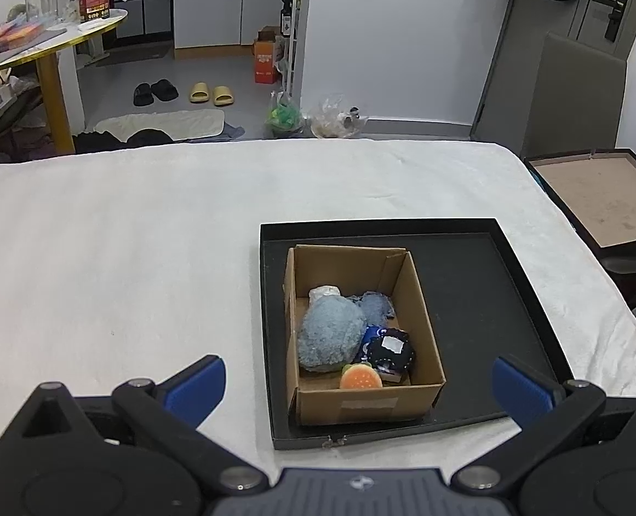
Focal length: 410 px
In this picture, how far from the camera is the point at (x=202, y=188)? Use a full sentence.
The distance between the lens and the point at (x=202, y=188) is 77.1 centimeters.
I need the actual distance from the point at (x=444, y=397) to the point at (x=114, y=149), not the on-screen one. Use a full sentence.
The actual distance between the point at (x=444, y=397) and the point at (x=114, y=149) is close to 155.6 centimeters.
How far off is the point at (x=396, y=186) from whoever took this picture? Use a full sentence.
Judging by eye, the point at (x=396, y=186) is 81.2 centimeters from the camera.
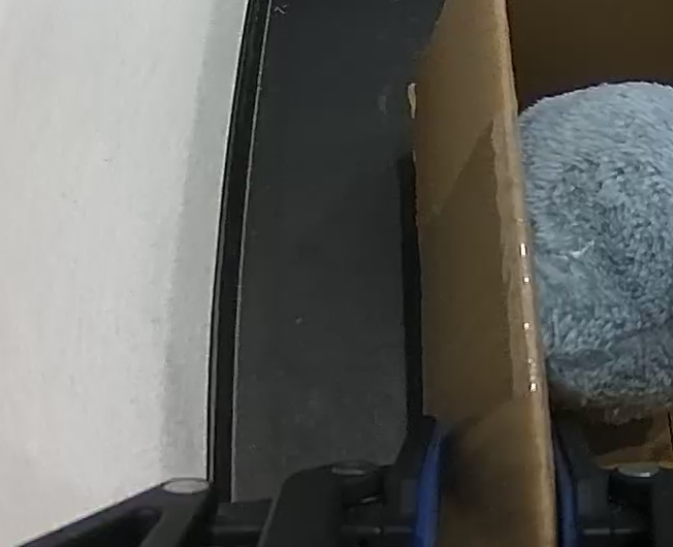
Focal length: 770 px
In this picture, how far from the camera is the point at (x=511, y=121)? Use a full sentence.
The distance between the lens and the point at (x=511, y=121) is 14.9 centimeters.
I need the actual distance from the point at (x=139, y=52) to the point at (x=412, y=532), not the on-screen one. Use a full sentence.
The actual distance between the point at (x=139, y=52) and the point at (x=412, y=532) is close to 23.9 centimeters.
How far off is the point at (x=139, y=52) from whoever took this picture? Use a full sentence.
Judging by eye, the point at (x=139, y=52) is 28.8 centimeters from the camera.
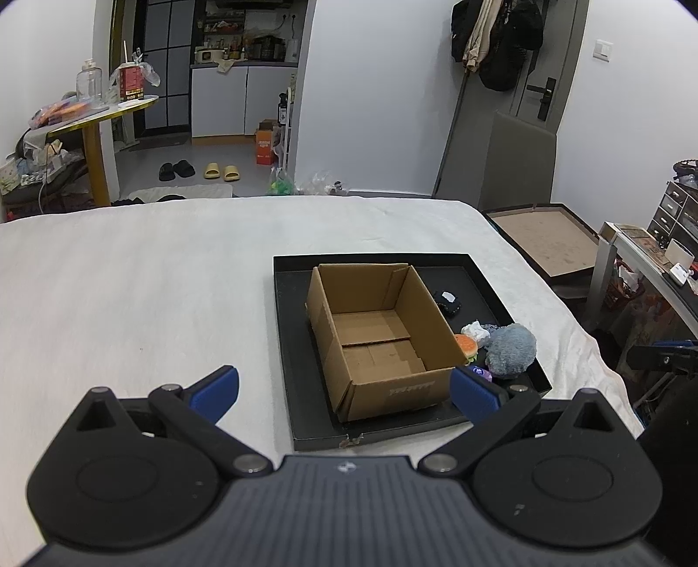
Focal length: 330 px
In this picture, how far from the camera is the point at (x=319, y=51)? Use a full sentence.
The distance between the lens and the point at (x=319, y=51) is 132.3 centimeters.
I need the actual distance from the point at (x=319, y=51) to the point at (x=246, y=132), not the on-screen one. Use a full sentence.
The actual distance between the point at (x=319, y=51) and the point at (x=246, y=132) is close to 145.0 centimeters.
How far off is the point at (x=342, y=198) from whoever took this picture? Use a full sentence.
Judging by eye, the point at (x=342, y=198) is 90.7 centimeters from the camera.
